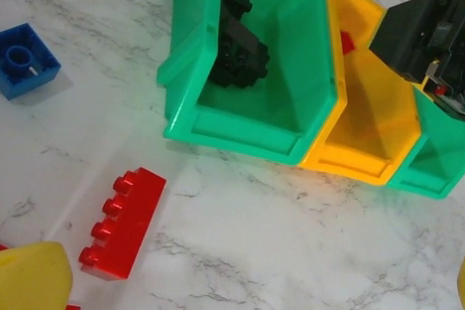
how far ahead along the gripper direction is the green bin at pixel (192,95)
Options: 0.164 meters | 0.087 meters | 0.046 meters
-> 0.164 meters
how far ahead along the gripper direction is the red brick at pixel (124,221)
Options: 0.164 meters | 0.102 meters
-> 0.102 meters
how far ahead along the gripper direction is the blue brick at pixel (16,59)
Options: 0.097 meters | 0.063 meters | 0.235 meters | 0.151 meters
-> 0.151 meters
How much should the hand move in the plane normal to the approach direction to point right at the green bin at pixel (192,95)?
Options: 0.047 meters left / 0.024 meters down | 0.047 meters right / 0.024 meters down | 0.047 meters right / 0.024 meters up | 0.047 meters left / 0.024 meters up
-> 0.047 meters left / 0.024 meters down
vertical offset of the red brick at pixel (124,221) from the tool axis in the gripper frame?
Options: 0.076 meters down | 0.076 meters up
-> 0.076 meters down
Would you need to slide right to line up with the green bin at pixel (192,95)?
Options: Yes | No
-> No
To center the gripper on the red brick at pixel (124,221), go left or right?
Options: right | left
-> left
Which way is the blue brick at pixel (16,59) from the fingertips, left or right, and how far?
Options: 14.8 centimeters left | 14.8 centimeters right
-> 14.8 centimeters left
